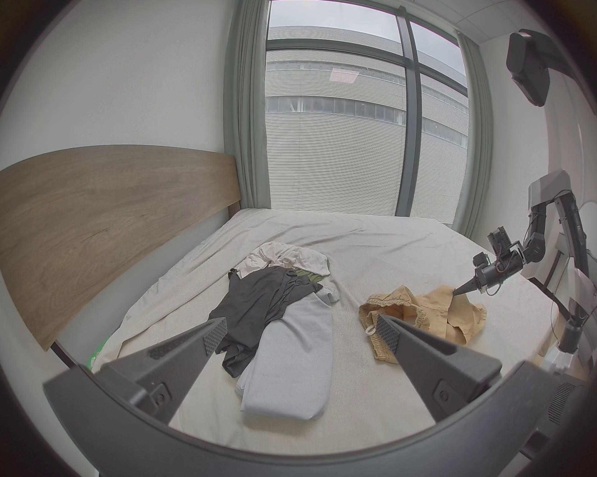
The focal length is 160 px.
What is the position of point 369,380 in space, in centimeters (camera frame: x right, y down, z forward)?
(14.3, 28.6, 24.1)

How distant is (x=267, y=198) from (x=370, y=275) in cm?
110.4

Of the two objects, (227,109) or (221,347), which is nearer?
(221,347)

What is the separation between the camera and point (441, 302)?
0.364 metres

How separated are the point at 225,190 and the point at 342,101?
128.4cm

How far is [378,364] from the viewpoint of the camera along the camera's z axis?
0.889 feet

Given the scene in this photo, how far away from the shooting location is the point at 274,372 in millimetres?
241

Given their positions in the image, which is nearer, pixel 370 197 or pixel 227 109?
pixel 227 109

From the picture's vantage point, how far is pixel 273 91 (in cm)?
112.6

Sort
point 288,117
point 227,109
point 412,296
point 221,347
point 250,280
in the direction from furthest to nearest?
point 288,117
point 227,109
point 250,280
point 412,296
point 221,347

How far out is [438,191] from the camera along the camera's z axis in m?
1.335

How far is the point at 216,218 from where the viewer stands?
1063 millimetres

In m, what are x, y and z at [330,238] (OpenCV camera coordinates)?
(0.174, 0.001, 0.848)

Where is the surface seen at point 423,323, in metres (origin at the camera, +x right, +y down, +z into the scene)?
(0.274, 0.186, 0.272)

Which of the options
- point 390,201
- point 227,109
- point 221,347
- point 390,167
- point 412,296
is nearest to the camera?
point 221,347

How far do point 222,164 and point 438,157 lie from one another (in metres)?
2.010

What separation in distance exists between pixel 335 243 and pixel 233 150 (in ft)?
3.719

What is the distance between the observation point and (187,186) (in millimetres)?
680

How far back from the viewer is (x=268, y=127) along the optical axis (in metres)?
1.257

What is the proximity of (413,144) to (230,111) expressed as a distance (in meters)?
1.654

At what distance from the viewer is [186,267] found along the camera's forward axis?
21.81 inches

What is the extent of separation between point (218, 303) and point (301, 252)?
0.355m

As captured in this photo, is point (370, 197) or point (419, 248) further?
point (370, 197)
